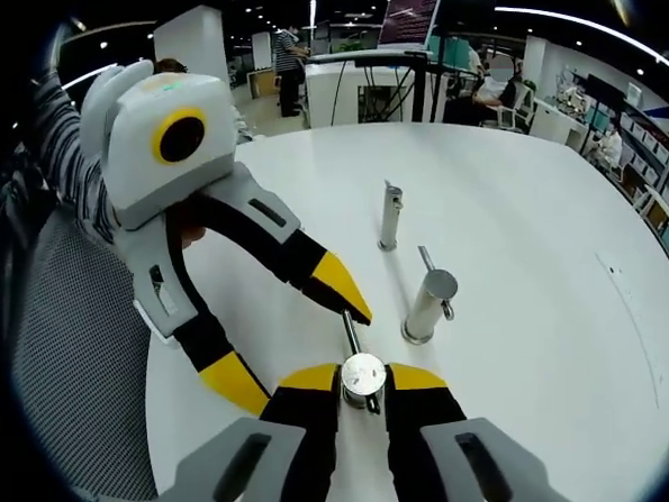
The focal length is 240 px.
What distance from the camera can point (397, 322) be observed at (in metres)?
0.171

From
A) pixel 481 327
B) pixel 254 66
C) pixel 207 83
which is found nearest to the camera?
pixel 207 83

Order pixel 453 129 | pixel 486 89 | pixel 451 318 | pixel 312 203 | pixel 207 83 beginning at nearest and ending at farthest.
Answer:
pixel 207 83 < pixel 451 318 < pixel 312 203 < pixel 453 129 < pixel 486 89

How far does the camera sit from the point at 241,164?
0.448ft

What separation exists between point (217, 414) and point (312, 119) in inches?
79.79

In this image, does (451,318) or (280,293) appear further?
(280,293)

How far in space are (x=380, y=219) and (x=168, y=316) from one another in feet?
0.710

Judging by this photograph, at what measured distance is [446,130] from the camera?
44.5 cm

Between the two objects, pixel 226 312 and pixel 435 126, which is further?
pixel 435 126

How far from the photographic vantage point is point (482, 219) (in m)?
0.243

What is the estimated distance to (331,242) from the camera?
0.233 meters

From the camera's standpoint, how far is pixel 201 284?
0.210 m

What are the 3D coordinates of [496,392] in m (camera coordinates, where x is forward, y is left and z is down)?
(0.120, -0.117, 0.103)

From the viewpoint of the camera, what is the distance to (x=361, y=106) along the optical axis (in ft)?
5.818

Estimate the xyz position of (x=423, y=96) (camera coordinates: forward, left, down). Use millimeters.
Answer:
(595, -269, -493)

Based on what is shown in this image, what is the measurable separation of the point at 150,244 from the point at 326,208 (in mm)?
201

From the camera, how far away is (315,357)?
15.8cm

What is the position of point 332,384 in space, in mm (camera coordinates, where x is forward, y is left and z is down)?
(87, 2, 55)

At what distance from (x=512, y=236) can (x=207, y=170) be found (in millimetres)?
298

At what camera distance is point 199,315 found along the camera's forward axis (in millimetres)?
92

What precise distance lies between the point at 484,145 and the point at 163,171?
542 mm

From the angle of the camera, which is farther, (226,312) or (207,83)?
(226,312)

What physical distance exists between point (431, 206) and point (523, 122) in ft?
11.783
